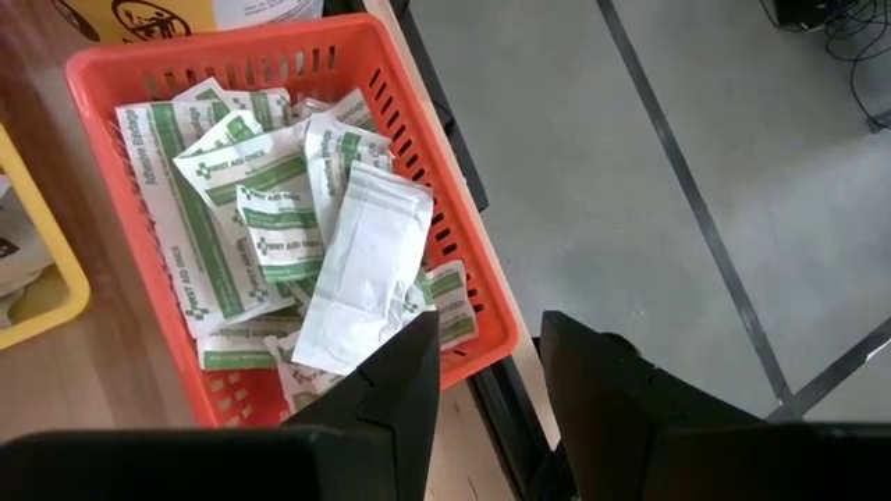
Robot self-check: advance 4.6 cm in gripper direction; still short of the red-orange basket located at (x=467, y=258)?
yes
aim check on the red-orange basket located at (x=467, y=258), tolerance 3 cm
yes
